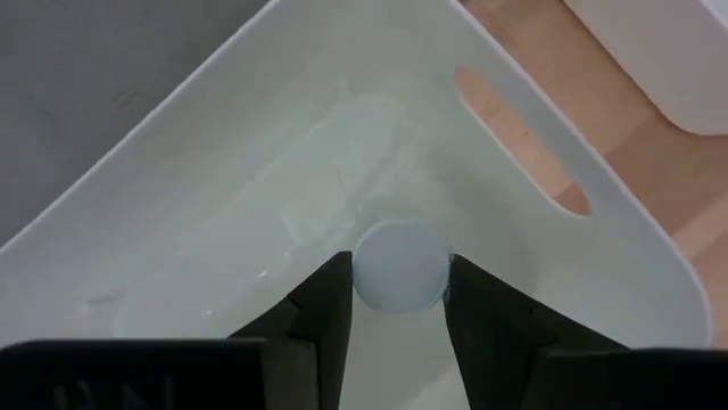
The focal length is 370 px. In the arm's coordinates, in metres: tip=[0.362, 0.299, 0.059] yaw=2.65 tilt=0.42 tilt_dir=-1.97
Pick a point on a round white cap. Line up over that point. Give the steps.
Round white cap: pixel (398, 264)
Where the gripper would land: (401, 273)
Offset right in the picture ≈ -0.002 m
Offset up in the picture ≈ 0.004 m
Picture right, in the arm's axes = (cos(yaw), sin(yaw)) = (cos(2.65), sin(2.65)) = (-0.882, 0.472)
Picture up, in the arm's axes = (-sin(yaw), cos(yaw)) = (-0.472, -0.882)
Move = offset right × picture right + offset up × picture up = -0.002 × (-0.882, 0.472) + 0.004 × (-0.472, -0.882) = (0.000, -0.004) m
New position = tip + move = (0.362, 0.299) + (0.000, -0.004) = (0.362, 0.295) m
Distance to move = √(0.000² + (-0.004)²) = 0.004 m
Already lined up (within 0.02 m)? 0.004 < 0.02, so yes
